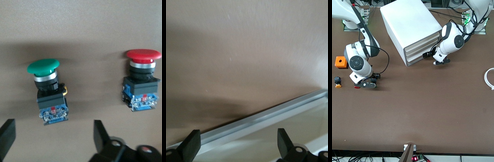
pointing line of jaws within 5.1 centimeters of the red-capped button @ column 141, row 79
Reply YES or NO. NO.
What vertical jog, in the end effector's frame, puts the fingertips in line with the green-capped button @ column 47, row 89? Up: 3.5 centimeters.
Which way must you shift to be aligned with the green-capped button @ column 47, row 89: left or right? Left.
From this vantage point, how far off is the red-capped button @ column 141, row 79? About 18.7 centimeters.
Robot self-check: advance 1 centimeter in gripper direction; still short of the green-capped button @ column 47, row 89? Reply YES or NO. YES.
